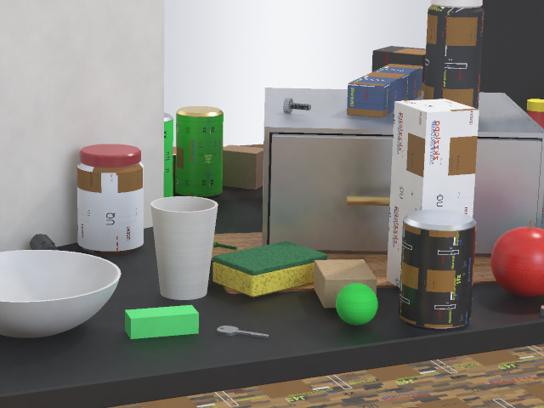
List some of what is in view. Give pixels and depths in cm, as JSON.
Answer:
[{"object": "jar", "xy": [110, 199], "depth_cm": 158.8}, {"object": "can", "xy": [437, 269], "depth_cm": 134.8}]

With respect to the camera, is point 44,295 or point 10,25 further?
point 10,25

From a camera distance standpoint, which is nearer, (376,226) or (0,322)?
(0,322)

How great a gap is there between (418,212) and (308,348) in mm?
193

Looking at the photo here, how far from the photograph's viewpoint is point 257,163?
1953 millimetres

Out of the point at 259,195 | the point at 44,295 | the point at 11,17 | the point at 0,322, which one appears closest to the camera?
the point at 0,322

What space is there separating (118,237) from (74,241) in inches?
3.23

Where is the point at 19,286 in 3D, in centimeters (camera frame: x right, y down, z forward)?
(-26.4, 8.6, 141.4)

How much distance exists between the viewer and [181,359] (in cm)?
126.9

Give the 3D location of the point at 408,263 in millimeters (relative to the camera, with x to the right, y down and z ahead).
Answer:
(137, 59, 1365)

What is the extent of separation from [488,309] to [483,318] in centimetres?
3.1

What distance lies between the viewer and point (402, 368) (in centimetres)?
364.0

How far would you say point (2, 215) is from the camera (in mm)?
1575

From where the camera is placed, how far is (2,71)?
5.046ft

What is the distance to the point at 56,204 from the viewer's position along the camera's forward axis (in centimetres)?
162.6

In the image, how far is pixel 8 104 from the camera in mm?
1551

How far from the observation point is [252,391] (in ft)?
11.33

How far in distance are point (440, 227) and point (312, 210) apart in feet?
0.94
